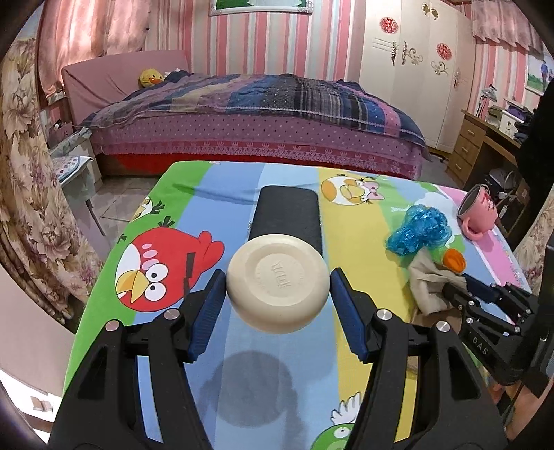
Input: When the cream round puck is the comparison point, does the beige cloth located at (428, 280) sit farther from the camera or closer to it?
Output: farther
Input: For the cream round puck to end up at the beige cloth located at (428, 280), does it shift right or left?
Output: right
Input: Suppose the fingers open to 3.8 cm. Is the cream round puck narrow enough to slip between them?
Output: No.
